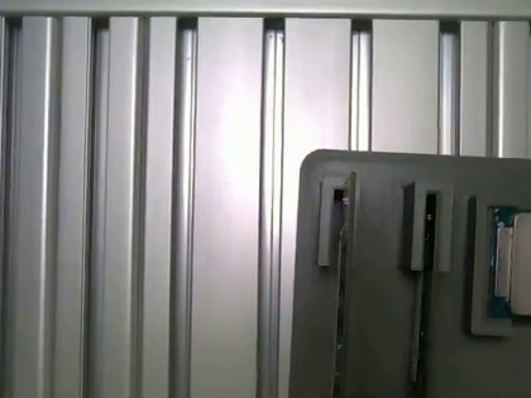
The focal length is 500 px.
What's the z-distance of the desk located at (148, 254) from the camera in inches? 9.0 inches
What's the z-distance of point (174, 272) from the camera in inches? 9.0 inches
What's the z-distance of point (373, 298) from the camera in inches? 8.2 inches
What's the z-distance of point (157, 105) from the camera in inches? 9.2 inches
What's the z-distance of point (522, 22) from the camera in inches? 8.8 inches
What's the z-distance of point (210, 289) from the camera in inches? 8.8 inches
